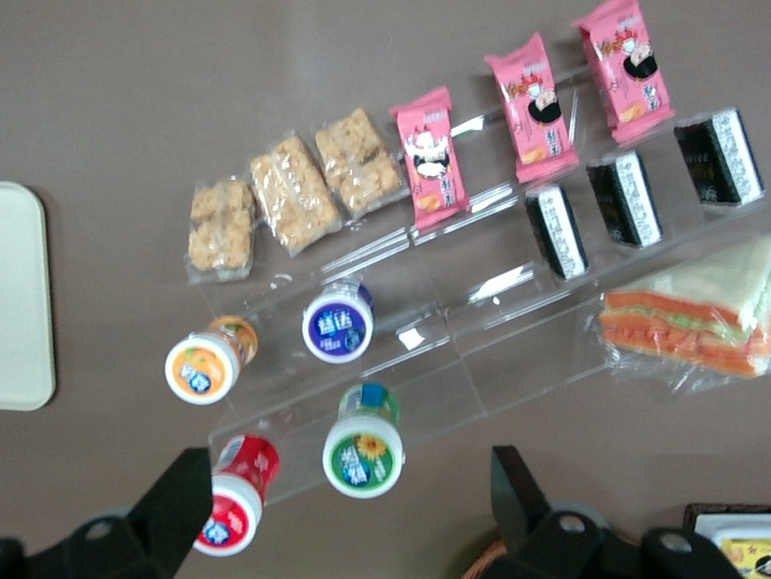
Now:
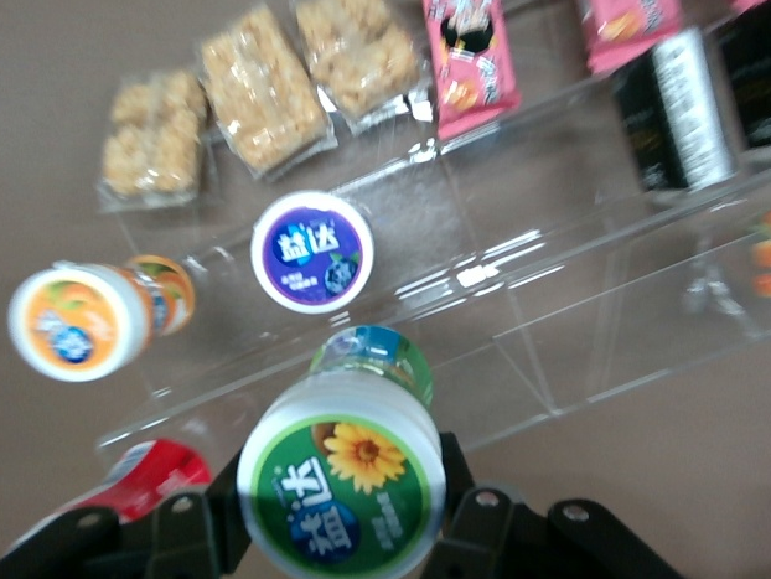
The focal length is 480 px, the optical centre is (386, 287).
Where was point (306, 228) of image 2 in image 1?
[334, 315]
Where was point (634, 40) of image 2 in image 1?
[545, 161]
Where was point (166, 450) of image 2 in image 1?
[253, 441]
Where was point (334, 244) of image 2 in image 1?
[349, 324]
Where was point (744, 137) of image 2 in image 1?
[608, 234]
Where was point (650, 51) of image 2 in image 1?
[538, 194]
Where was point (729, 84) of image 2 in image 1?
[597, 203]
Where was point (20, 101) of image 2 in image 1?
[122, 199]
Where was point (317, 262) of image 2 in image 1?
[340, 334]
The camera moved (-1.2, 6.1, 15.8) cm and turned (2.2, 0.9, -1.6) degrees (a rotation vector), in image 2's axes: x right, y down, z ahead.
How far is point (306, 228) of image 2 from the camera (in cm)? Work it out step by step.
Same point in image 1: (334, 315)
Lens distortion: small
Corrected for the turn = (334, 315) rotated by (-2.2, -0.9, 1.6) degrees = (325, 332)
Disparity in y = 332 - 228 = 104 px
Pixels from centre = 332 - 287 = 45 px
Depth = (focal length · move down - pixels from centre · move ahead) / disparity = (480 · 6.1 - 45 · 15.8) / 104 = (2928 - 711) / 104 = 2217 / 104 = 21.3 cm
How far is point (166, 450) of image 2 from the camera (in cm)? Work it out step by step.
Same point in image 1: (253, 441)
Lens distortion: small
Corrected for the turn = (253, 441) rotated by (-2.2, -0.9, 1.6) degrees = (238, 458)
Disparity in x = 238 - 166 = 72 px
Pixels from centre = 238 - 386 = -148 px
Depth = (focal length · move right - pixels from centre · move ahead) / disparity = (480 · (-1.2) - (-148) · 15.8) / 72 = (-576 - (-2338.4)) / 72 = 1762.4 / 72 = 24.5 cm
